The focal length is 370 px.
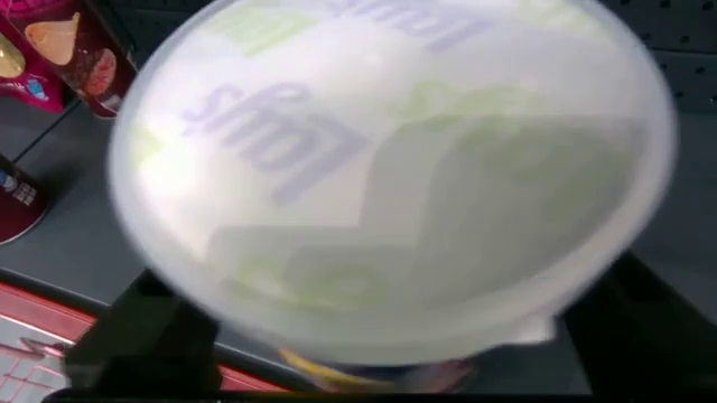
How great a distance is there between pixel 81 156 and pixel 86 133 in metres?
0.033

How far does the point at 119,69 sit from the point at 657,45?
18.11 inches

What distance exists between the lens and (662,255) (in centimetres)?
24.8

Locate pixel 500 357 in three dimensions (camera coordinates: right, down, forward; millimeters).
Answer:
(80, 89, 215)

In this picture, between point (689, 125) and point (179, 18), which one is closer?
point (689, 125)

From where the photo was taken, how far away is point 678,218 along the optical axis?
264 millimetres

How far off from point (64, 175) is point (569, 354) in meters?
0.430

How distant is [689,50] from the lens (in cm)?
28.4

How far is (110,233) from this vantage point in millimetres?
298

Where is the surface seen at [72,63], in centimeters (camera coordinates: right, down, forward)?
(-25.2, -12.3, 32.0)

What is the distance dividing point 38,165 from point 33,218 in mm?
83

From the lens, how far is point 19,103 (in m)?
0.417

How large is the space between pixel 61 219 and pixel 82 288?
0.079m

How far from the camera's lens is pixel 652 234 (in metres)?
0.258

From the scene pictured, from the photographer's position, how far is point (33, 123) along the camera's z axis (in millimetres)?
391

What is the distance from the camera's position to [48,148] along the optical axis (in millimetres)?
364

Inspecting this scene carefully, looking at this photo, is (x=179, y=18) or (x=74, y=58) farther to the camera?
(x=179, y=18)

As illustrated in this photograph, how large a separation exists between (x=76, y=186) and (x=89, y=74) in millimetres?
102

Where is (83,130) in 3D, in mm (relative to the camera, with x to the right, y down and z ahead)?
(-284, -75, 376)

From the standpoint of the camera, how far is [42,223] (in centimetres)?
31.0
